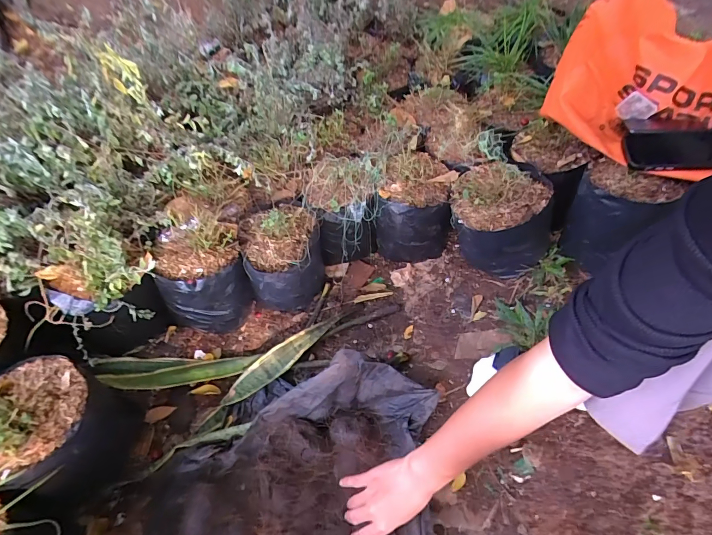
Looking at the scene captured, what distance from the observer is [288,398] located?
1.837 ft

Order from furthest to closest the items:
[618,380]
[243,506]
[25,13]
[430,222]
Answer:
[25,13] > [430,222] > [243,506] > [618,380]

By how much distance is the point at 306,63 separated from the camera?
79.5 centimetres

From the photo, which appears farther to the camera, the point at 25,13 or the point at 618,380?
the point at 25,13

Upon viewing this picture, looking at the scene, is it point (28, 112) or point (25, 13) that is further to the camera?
point (25, 13)

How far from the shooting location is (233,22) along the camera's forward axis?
3.385 ft

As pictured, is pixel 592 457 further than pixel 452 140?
No

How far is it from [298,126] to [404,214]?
0.984 feet

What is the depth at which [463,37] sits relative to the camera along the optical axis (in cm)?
86.8

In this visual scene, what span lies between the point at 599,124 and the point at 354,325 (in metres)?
0.539

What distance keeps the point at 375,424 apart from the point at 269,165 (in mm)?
499

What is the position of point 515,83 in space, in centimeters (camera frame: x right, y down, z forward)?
(31.6, -36.4, 73.5)

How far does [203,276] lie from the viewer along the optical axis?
1.958 feet

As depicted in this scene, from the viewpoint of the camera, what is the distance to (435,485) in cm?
43.3

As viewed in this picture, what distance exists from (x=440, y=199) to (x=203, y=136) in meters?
0.461

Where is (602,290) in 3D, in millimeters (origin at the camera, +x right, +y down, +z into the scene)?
(191, 17, 287)

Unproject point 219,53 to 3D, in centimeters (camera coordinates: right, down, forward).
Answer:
(-36.9, -57.9, 100.8)

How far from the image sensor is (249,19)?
108.2 centimetres

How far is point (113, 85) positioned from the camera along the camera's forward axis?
0.639 m

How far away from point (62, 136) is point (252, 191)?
0.335 m

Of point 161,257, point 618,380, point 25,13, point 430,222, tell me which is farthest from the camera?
point 25,13

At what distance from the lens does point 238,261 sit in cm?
62.5

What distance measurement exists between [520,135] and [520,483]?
0.582 m
